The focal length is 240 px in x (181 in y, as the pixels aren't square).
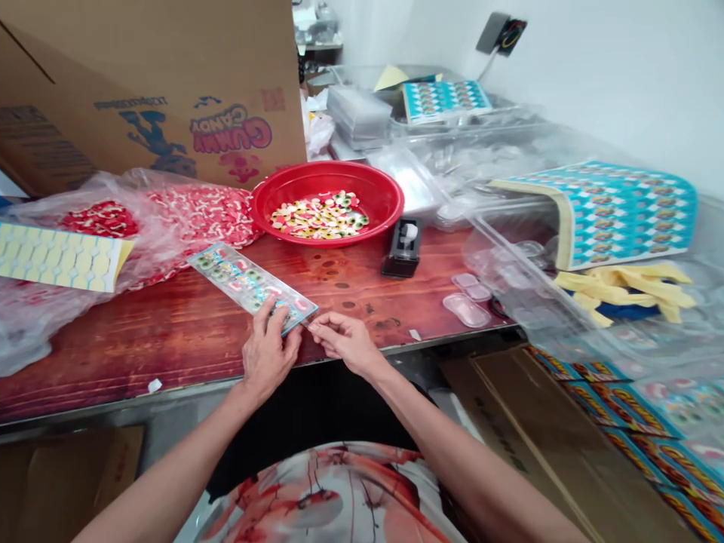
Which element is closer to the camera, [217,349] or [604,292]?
[217,349]

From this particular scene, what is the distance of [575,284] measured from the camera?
478 mm

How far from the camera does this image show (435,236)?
0.58m

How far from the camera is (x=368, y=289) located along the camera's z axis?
0.47 meters

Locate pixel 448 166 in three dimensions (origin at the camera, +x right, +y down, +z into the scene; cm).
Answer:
(20.3, -33.6, 63.6)

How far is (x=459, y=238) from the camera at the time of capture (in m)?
0.59

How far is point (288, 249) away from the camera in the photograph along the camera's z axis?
511mm

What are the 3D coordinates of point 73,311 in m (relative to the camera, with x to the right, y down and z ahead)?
(-0.455, 0.083, 0.294)

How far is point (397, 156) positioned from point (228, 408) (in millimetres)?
766

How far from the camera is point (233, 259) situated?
40.3 centimetres

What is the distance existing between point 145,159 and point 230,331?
54.8 centimetres

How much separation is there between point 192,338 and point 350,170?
1.739 ft

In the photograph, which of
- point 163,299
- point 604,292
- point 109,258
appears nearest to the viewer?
point 109,258

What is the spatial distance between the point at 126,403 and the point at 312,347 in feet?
2.19

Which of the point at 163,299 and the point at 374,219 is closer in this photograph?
the point at 163,299

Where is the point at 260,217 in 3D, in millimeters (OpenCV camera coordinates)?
(-202, -143, 446)

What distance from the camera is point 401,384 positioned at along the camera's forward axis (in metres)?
0.29

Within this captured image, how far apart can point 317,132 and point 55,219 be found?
0.70m

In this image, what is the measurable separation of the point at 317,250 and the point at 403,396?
1.227ft

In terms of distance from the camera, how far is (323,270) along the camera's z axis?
0.48 meters

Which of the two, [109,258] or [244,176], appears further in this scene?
[244,176]

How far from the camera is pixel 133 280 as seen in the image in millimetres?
362

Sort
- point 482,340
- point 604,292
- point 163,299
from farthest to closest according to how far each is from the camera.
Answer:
point 482,340 → point 604,292 → point 163,299
